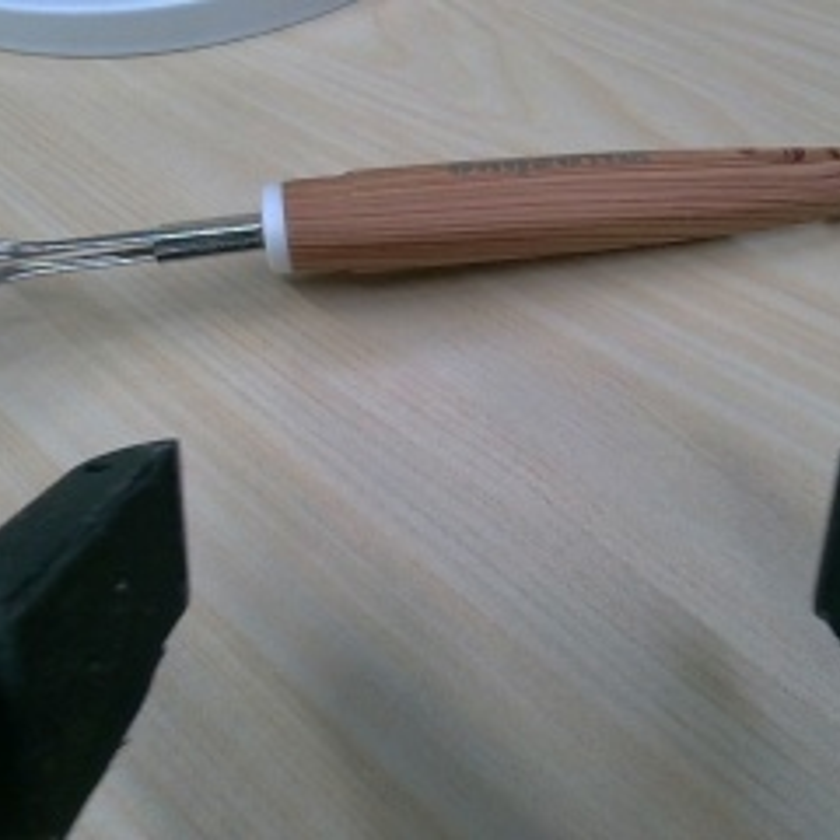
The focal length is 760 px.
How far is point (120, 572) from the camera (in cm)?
7.4
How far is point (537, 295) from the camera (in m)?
0.153
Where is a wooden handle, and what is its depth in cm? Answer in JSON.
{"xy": [484, 211], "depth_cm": 13.9}
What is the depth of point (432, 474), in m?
0.134
